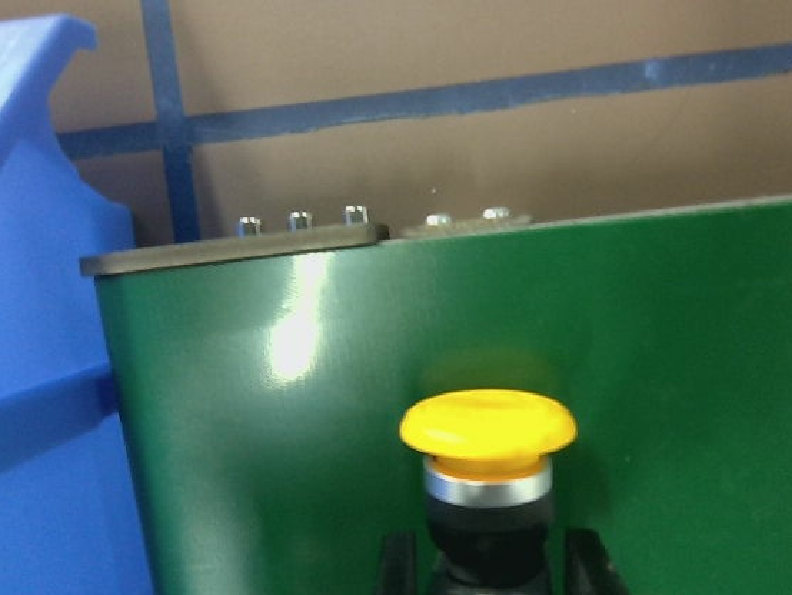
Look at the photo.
Question: Tell me the actual length of the yellow button seen at 482,432. (in centimetres) Roughly is fine.
Answer: 4 cm.

